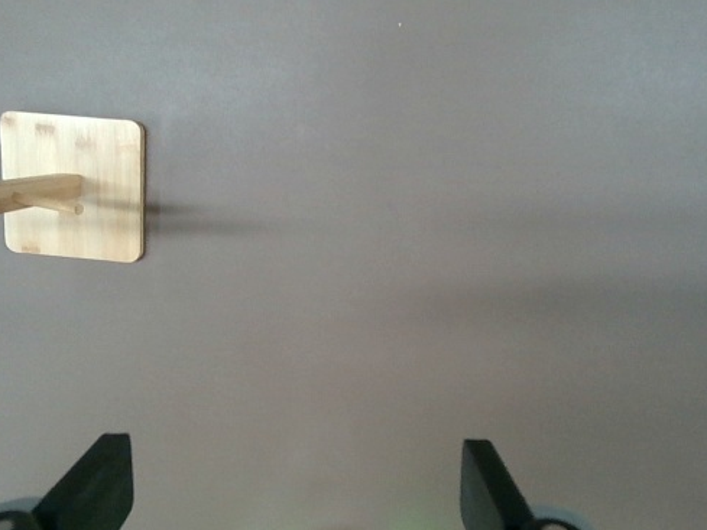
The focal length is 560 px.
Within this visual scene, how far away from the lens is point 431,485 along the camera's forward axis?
2.301ft

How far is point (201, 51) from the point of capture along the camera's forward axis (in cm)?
59.3

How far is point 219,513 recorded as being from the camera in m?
0.72

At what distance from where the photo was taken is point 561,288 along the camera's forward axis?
64.5cm

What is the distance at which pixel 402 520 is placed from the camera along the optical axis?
71.3 centimetres

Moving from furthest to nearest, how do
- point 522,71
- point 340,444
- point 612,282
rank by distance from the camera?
point 340,444
point 612,282
point 522,71

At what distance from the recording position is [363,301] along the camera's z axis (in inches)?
25.65

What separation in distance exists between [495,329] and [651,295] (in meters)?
0.18

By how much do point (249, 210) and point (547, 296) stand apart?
0.35m

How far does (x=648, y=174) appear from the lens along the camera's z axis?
61.6 centimetres

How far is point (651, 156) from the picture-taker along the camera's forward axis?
612 millimetres

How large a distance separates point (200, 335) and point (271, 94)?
292mm

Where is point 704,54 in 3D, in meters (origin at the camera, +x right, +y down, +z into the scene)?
(0.365, -0.220, 0.589)

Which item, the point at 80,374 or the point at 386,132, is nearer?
the point at 386,132

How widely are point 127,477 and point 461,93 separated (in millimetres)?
541

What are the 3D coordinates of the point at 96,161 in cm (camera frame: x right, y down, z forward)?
(-28.7, -11.6, 61.0)

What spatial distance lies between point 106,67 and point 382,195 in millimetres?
334

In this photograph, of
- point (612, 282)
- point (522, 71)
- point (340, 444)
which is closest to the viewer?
point (522, 71)

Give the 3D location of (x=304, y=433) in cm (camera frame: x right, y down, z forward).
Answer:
(-6.1, 20.8, 68.9)

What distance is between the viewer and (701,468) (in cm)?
69.2

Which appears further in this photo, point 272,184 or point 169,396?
point 169,396

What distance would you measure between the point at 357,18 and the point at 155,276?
36.7 cm
